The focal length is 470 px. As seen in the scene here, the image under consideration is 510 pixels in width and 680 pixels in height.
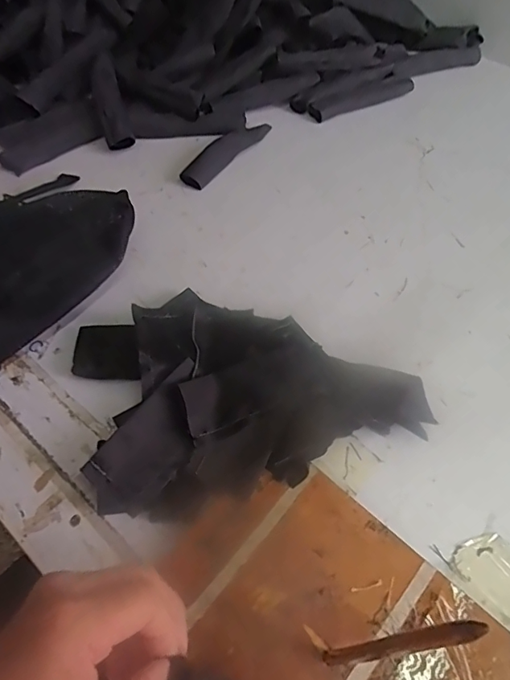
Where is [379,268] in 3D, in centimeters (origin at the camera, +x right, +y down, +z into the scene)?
(12.9, -7.4, 48.7)

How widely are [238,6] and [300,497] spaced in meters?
0.67

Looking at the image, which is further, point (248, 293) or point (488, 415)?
point (248, 293)

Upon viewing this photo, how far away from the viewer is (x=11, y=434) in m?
0.39

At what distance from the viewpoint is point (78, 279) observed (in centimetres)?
42.5

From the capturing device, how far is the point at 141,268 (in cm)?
49.3

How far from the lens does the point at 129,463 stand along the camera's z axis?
348 millimetres

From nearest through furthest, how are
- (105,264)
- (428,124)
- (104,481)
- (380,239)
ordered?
(104,481), (105,264), (380,239), (428,124)

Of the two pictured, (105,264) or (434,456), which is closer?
(434,456)

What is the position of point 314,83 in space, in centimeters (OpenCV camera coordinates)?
(8.1, -34.9, 63.8)

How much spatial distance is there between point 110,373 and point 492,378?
33.1cm

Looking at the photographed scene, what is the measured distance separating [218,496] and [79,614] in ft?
0.52

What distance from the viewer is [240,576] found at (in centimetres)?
31.6

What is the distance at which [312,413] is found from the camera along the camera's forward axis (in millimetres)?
359

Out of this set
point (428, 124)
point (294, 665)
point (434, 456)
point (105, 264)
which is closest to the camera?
point (294, 665)

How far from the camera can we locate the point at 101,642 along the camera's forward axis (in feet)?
0.63

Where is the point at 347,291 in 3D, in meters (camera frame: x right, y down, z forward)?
(0.093, -0.049, 0.470)

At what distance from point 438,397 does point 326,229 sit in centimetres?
22.2

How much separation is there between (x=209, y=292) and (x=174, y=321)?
74 millimetres

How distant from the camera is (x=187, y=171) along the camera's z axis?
54.4 cm

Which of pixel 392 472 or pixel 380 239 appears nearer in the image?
pixel 392 472

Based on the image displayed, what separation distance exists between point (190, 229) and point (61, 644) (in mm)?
414

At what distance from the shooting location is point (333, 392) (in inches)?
14.75
